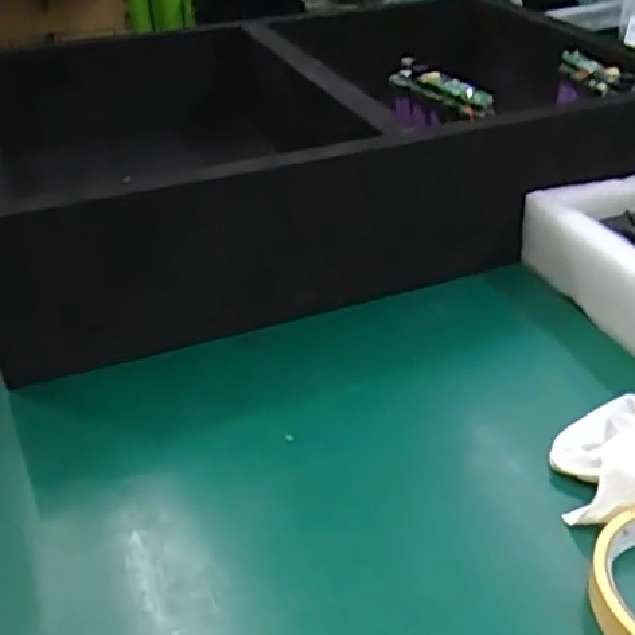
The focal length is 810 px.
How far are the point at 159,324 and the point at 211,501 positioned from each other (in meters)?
0.14

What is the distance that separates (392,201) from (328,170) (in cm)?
5.4

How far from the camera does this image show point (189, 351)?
1.744 feet

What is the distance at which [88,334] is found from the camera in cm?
50.0

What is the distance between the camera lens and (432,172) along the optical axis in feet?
1.75

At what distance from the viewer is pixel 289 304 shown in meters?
0.55

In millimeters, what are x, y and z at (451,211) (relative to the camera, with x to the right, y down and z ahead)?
(94, -74, 561)

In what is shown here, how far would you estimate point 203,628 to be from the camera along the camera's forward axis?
0.36 meters

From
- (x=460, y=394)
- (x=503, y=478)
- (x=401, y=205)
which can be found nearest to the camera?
(x=503, y=478)

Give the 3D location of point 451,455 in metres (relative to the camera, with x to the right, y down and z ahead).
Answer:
(0.073, 0.075, 0.444)

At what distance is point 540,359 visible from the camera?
504mm

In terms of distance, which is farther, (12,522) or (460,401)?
(460,401)

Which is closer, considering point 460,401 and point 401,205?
point 460,401

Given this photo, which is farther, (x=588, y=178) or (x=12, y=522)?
(x=588, y=178)

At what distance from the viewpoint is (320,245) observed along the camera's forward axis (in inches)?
20.81

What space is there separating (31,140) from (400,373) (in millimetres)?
462

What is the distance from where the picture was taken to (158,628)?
364 mm

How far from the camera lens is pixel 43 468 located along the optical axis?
17.56 inches

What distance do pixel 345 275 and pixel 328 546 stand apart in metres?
0.21

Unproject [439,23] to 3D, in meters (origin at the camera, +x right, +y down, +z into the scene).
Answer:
(0.137, -0.331, 0.888)

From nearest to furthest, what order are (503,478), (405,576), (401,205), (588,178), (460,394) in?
1. (405,576)
2. (503,478)
3. (460,394)
4. (401,205)
5. (588,178)

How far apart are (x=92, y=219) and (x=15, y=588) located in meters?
0.19

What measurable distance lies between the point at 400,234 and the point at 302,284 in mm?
77
